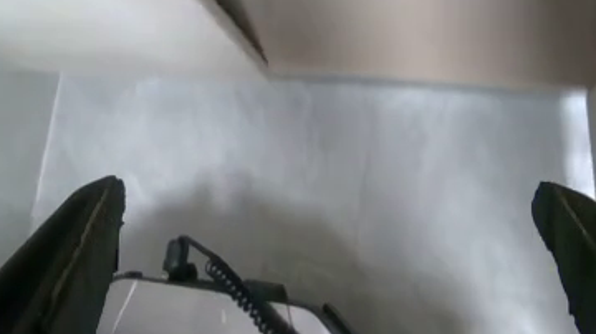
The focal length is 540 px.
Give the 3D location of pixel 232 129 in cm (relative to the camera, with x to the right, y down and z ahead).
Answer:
(-10.5, -5.8, 87.4)

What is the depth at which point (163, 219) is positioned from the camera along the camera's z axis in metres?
0.880

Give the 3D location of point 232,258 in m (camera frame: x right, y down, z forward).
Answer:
(-0.102, 0.143, 0.831)

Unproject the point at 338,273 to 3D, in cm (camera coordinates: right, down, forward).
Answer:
(5.8, 15.6, 78.2)

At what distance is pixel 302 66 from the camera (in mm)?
716

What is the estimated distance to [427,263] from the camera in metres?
0.751

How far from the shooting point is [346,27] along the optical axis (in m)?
0.693

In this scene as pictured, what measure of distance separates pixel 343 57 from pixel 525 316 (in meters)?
0.415

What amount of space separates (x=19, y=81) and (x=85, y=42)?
0.271m

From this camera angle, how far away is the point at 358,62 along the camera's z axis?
69.5cm

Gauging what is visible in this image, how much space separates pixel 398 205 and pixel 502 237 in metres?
0.147

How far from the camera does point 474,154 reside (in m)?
0.766

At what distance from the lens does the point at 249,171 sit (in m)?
0.854

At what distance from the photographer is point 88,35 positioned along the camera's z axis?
68.3cm

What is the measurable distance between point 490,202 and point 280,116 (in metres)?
0.337

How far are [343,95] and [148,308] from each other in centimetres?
43.3

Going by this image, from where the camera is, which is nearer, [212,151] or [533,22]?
[533,22]

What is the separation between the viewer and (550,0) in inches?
25.50

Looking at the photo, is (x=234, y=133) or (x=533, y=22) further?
(x=234, y=133)

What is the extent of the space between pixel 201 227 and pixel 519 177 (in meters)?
0.477
